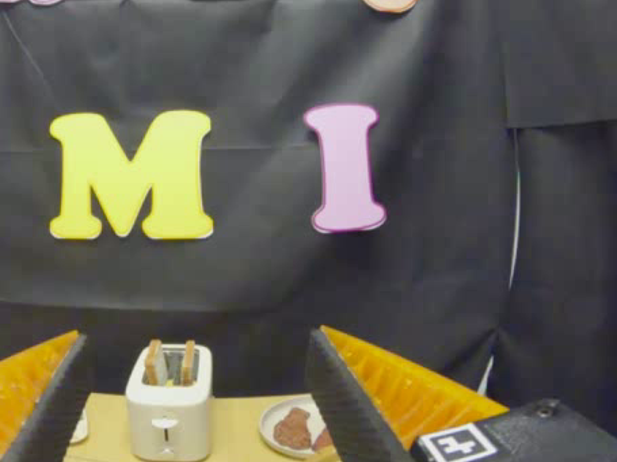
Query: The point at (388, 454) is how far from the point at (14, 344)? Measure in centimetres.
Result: ~104.9 cm
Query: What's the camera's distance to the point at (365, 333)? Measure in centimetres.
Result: The depth is 102.3 cm.
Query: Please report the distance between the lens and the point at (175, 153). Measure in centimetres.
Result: Somewhere near 90.9 cm.
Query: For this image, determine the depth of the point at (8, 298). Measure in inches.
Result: It's roughly 32.3 in from the lens.
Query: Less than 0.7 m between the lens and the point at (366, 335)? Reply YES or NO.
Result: NO.
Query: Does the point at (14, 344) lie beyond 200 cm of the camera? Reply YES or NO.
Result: NO.
